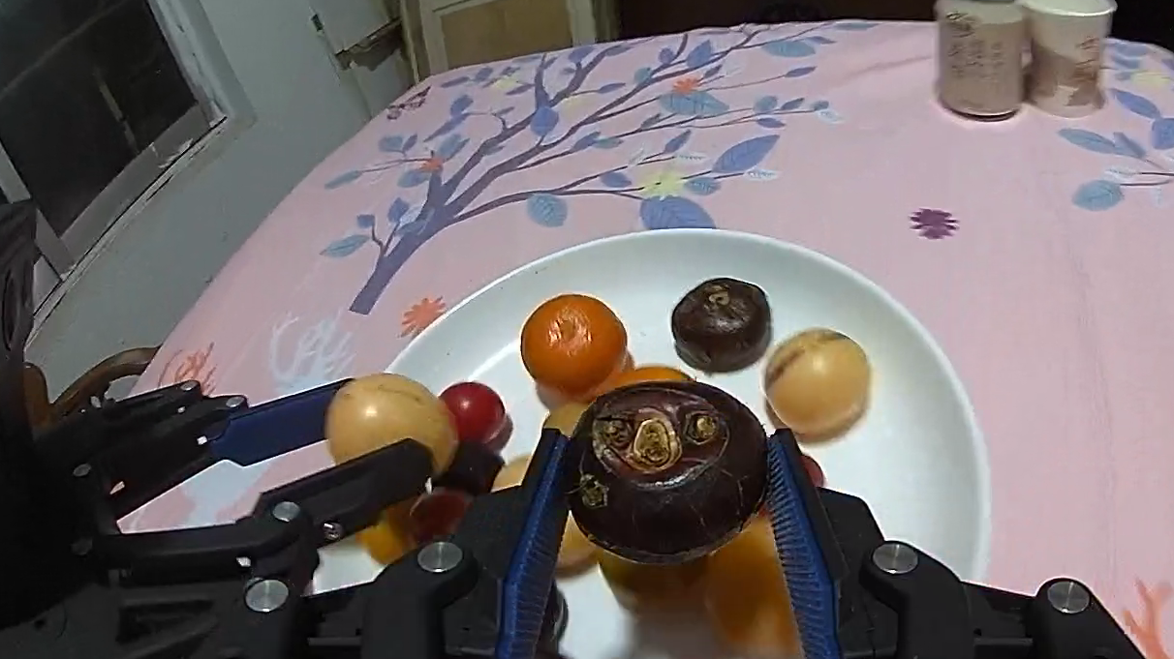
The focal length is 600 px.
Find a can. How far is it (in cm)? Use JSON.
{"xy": [980, 16], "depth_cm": 31.9}
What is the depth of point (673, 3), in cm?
122.3
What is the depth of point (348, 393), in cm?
16.2
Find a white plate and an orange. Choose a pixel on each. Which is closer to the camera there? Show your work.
White plate: pixel (915, 458), depth ≈ 19.7 cm
Orange: pixel (571, 340), depth ≈ 24.0 cm
Comparison: 19.7 < 24.0
Answer: white plate
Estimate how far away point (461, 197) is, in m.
0.431
